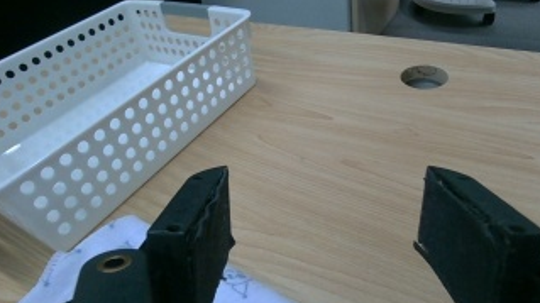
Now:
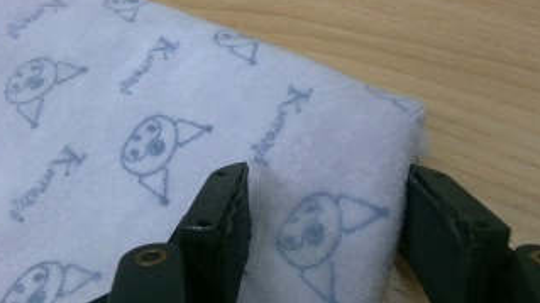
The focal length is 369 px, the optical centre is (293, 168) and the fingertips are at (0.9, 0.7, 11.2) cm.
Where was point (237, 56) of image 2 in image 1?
[236, 292]
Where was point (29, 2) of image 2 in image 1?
[111, 245]
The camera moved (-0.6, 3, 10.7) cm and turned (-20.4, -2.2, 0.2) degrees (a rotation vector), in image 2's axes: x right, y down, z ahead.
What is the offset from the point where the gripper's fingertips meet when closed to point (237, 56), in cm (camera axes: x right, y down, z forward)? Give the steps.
In image 1: (236, 292)
Lens distortion: small
Without the rotation = (236, 292) rotated by (20.4, 2.2, -0.2) degrees = (253, 156)
Disparity in y = 156 - 56 = 100 px
Pixels from centre = 156 - 168 = -12 px
Depth = (focal length * move down - pixels from centre * move ahead) / disparity = (369 * 3 - (-12) * 10.7) / 100 = (1107 - (-128.4)) / 100 = 1235.4 / 100 = 12.4 cm
Right of the camera = (x - centre x) * depth / focal length = (237 - 293) * 12.4 / 369 = -1.9 cm
Down from the camera = (y - centre y) * depth / focal length = (56 - 168) * 12.4 / 369 = -3.8 cm
Offset = (right, down, depth) - fingertips = (-1.9, -3.8, 12.4) - (0.9, 0.7, 11.2) = (-2.8, -4.5, 1.2) cm
Would the fingertips close on that exact spot? no
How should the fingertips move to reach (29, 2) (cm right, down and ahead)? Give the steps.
In image 1: (111, 245)
Lens distortion: small
Without the rotation = (111, 245) rotated by (20.4, 2.2, -0.2) degrees = (130, 113)
Disparity in y = 113 - 2 = 111 px
Pixels from centre = 113 - 168 = -55 px
Depth = (focal length * move down - pixels from centre * move ahead) / disparity = (369 * 3 - (-55) * 10.7) / 111 = (1107 - (-588.5)) / 111 = 1695.5 / 111 = 15.3 cm
Right of the camera ~ -11.1 cm
Down from the camera ~ -7.0 cm
Offset = (right, down, depth) - fingertips = (-11.1, -7.0, 15.3) - (0.9, 0.7, 11.2) = (-12.0, -7.7, 4.1) cm
Would the fingertips close on that exact spot? no
